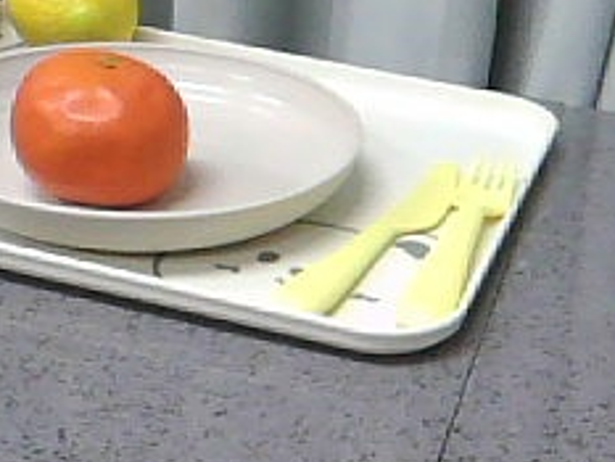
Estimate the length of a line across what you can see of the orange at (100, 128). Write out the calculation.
True span ≈ 7.1 cm
Edge pixels: (11, 128), (188, 128)
Span in the image = 188 − 11 = 177 px
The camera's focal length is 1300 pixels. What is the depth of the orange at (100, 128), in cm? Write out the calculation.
Distance from the camera = focal length × true span ÷ span in the image = 1300 × 7.1 ÷ 177 = 52.1 cm
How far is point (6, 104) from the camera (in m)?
0.620
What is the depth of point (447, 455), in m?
0.433
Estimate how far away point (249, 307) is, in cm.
47.7
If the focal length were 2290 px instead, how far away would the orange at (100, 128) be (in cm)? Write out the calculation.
Distance from the camera = focal length × true span ÷ span in the image = 2290 × 7.1 ÷ 177 = 91.9 cm
